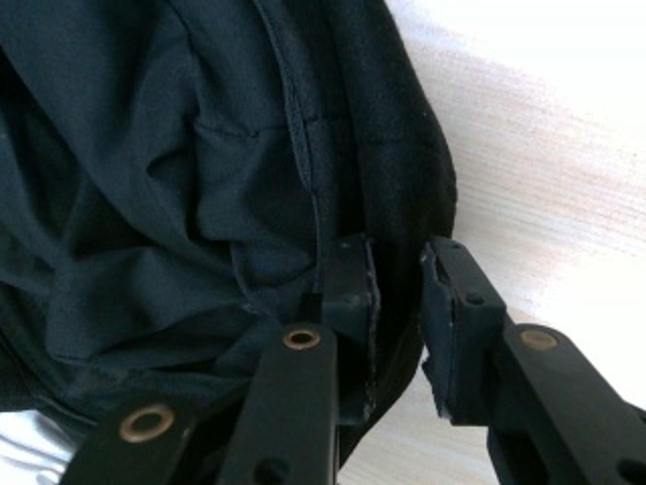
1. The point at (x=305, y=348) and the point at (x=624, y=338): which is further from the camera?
the point at (x=624, y=338)
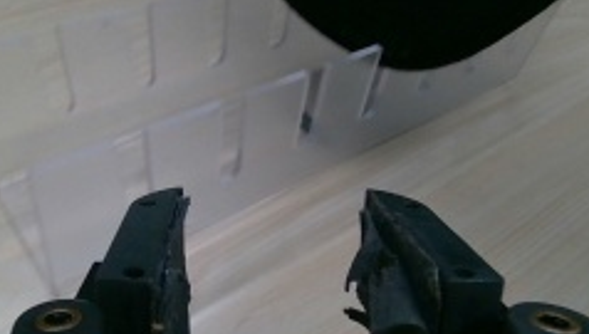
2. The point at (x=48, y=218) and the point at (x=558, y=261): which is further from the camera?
the point at (x=558, y=261)
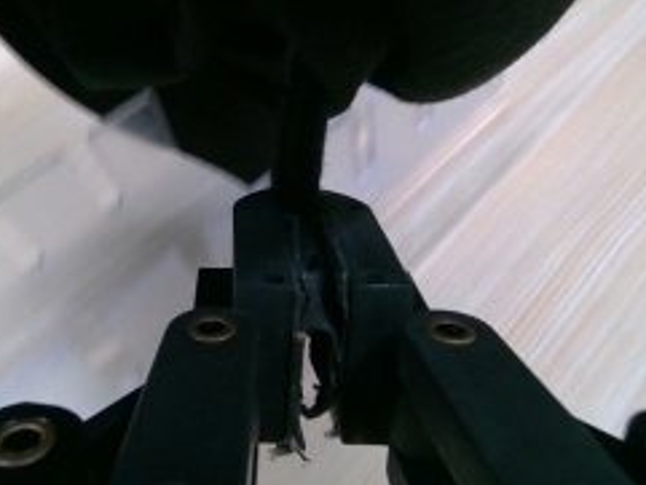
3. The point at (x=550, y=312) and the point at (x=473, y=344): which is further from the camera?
the point at (x=550, y=312)
